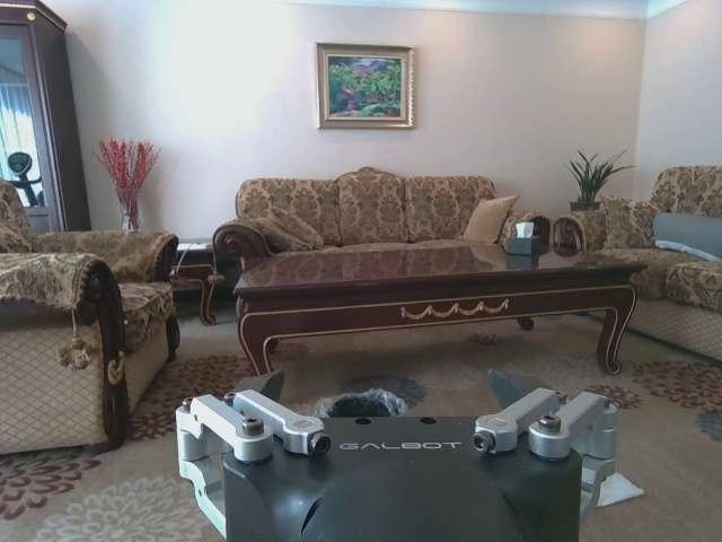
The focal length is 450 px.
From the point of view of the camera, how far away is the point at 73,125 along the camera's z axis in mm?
3231

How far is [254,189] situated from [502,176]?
7.155ft

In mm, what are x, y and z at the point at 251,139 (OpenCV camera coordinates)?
(-898, -1105, 3549)

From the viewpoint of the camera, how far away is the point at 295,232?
295.6cm

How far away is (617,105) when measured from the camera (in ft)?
13.37

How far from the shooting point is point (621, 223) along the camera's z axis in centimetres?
273.8

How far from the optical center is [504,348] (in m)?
2.38

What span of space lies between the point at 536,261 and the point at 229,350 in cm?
165.0

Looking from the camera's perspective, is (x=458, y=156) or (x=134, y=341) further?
(x=458, y=156)

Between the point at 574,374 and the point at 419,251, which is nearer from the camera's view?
the point at 574,374

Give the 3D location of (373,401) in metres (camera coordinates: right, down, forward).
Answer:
(0.031, 0.357, 1.281)

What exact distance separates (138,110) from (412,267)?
2.71 m

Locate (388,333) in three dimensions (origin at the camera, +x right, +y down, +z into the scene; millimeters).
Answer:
(147, 324, 2563)

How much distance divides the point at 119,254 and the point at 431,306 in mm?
1486

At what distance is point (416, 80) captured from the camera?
370.8cm

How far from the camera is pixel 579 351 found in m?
2.29

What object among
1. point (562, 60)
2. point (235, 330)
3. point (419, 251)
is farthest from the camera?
point (562, 60)

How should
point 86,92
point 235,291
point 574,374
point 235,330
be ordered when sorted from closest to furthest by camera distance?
point 235,291 < point 574,374 < point 235,330 < point 86,92

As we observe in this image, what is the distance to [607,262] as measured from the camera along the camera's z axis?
6.316ft

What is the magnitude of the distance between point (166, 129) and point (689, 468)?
12.117ft

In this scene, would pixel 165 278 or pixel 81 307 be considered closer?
pixel 81 307

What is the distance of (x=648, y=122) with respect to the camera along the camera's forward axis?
403.8 cm

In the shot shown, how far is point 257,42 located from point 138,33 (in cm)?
87.0
